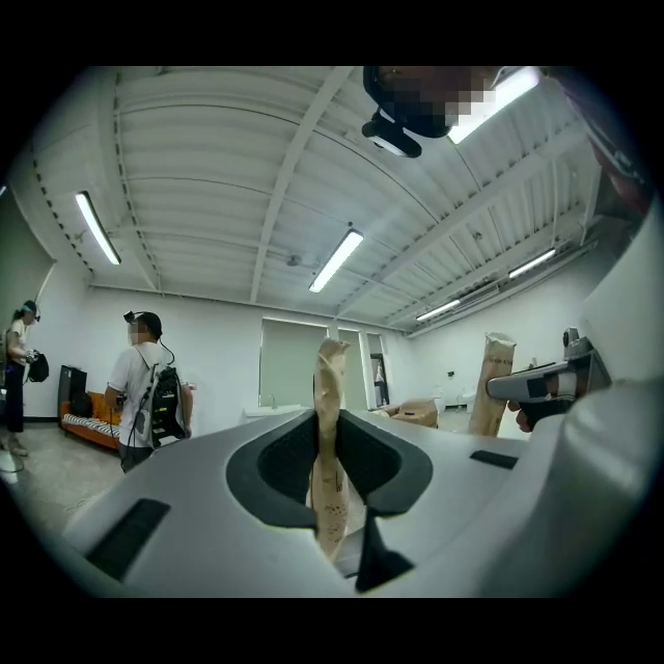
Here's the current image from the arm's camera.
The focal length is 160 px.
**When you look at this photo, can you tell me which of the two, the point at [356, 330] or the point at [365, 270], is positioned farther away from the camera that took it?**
Comparing how far the point at [356, 330] and the point at [365, 270] are from the camera, the farther is the point at [356, 330].

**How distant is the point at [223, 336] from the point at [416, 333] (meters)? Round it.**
The estimated distance from the point at [223, 336] to the point at [416, 333] is 5.2 m.

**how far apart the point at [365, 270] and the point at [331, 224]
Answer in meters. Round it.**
distance from the point at [365, 270] to the point at [331, 224] is roughly 1.0 m

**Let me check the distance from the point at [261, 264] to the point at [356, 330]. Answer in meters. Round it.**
The point at [261, 264] and the point at [356, 330] are 2.9 m apart.

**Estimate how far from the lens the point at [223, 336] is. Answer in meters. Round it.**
The range from the camera to the point at [223, 336] is 2.4 m.

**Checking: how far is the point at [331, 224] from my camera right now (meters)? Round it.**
The z-distance from the camera to the point at [331, 224] is 1.6 m.

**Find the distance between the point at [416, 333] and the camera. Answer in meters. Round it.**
The point at [416, 333] has a depth from the camera of 4.7 m.

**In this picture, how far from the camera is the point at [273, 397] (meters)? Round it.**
The point at [273, 397] has a depth from the camera of 2.5 m.

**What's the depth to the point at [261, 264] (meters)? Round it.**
In this image, the depth of the point at [261, 264] is roughly 1.9 m.

